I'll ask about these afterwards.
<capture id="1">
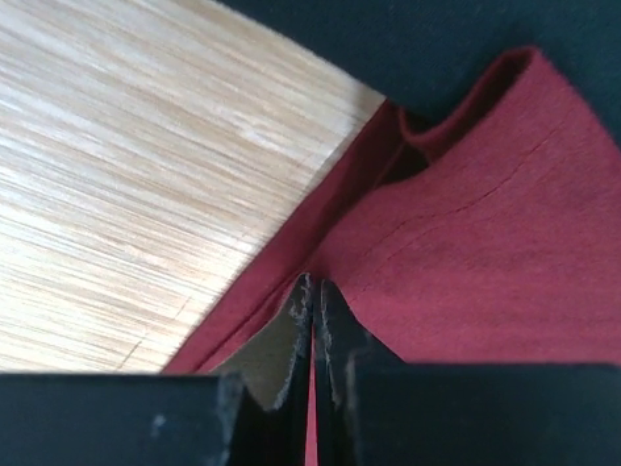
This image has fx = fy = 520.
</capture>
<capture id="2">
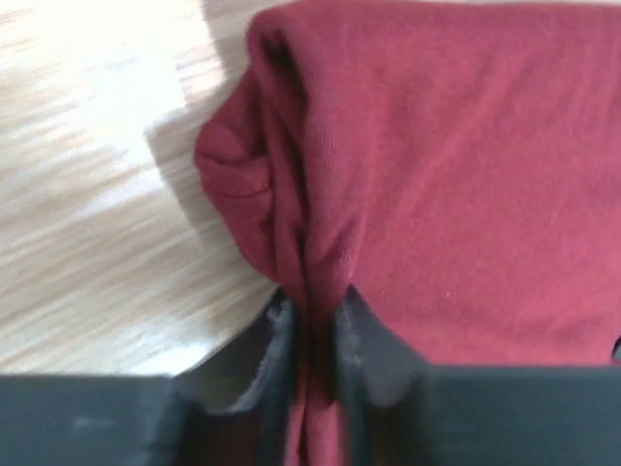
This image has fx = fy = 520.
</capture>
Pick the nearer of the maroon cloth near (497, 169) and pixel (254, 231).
Pixel (254, 231) is nearer the lens.
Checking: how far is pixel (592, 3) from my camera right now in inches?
Approximately 7.1 inches.
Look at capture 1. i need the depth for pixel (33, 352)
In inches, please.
Close to 6.8 inches.
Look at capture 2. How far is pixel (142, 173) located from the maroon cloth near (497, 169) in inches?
Around 4.3 inches.
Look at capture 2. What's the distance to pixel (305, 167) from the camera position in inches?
It's 4.8 inches away.
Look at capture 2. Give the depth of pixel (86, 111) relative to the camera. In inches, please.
Somewhere near 4.1 inches.
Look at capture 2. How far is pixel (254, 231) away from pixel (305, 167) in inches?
It comes to 0.8 inches.
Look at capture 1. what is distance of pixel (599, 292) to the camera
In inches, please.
Looks like 6.2 inches.
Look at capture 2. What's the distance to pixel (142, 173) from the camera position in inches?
Pixel (142, 173) sits about 4.5 inches away.
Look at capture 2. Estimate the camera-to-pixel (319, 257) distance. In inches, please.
4.9 inches.
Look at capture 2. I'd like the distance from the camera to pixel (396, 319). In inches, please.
Estimated at 6.4 inches.
